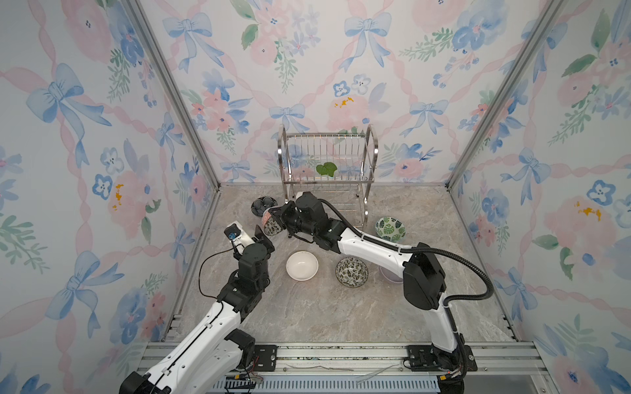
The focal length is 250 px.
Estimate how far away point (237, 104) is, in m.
0.959
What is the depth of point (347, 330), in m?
0.809
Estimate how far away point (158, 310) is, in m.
0.836
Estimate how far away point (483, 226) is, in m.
1.026
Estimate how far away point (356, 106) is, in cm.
96.4
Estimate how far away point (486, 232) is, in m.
1.008
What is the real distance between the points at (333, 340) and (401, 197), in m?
0.718
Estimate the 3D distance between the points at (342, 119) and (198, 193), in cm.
71.7
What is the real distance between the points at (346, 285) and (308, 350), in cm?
24.5
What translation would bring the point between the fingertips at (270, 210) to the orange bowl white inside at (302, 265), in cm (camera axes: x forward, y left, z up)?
12.1, -9.8, -21.1
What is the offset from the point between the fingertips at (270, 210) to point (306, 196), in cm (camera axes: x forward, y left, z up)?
-14.7, -12.6, 3.9
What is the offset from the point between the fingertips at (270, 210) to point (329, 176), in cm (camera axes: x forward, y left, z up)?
6.7, -19.9, 12.1
